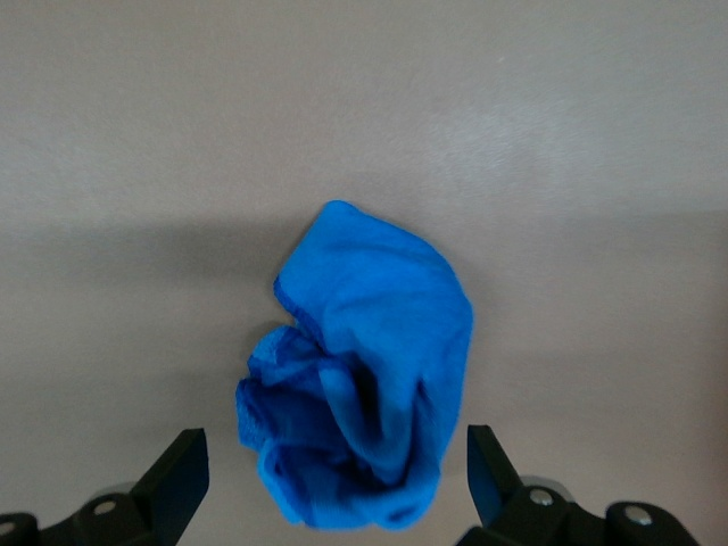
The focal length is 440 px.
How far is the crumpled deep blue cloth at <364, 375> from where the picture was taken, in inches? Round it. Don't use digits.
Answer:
Seven inches.
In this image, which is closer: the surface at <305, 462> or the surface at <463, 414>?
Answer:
The surface at <305, 462>.
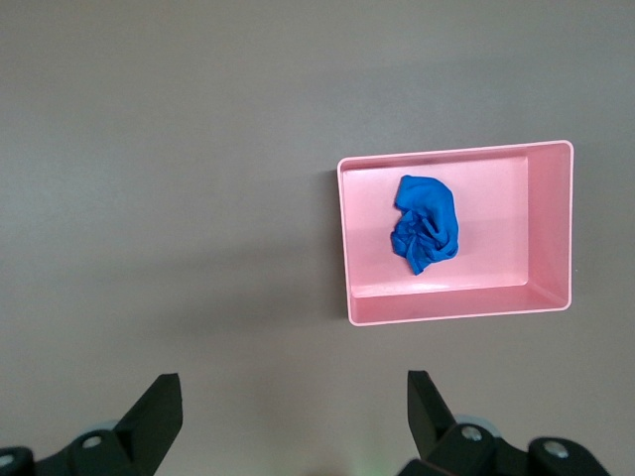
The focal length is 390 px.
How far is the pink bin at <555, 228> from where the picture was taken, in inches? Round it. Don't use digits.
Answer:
Twenty-two inches.
